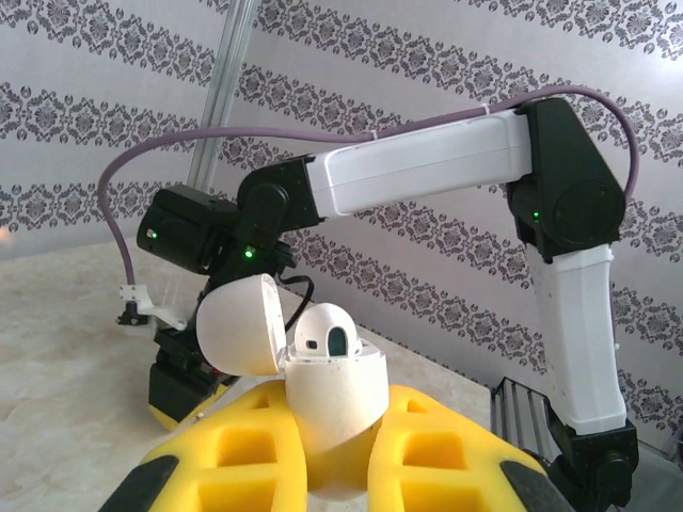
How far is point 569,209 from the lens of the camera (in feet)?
1.072

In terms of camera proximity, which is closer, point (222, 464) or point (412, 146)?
point (222, 464)

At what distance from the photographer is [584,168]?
318mm

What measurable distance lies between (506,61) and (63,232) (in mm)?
771

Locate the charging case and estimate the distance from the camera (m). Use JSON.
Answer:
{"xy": [333, 392], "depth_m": 0.074}

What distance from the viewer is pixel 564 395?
0.406 meters

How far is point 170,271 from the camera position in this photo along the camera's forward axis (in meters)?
0.722

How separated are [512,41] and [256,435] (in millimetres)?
776

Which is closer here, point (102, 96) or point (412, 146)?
point (412, 146)

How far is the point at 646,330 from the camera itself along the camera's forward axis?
2.252 feet

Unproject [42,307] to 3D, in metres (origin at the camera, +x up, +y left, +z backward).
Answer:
(-0.060, 0.364, -0.518)

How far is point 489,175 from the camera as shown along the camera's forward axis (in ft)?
1.117

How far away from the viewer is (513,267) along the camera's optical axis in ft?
2.418

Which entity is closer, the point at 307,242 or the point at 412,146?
the point at 412,146

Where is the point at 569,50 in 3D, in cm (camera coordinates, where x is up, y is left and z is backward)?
(32.7, -36.8, -65.0)

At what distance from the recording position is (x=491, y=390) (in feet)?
2.557

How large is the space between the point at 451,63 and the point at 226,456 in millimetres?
769

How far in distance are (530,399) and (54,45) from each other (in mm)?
906
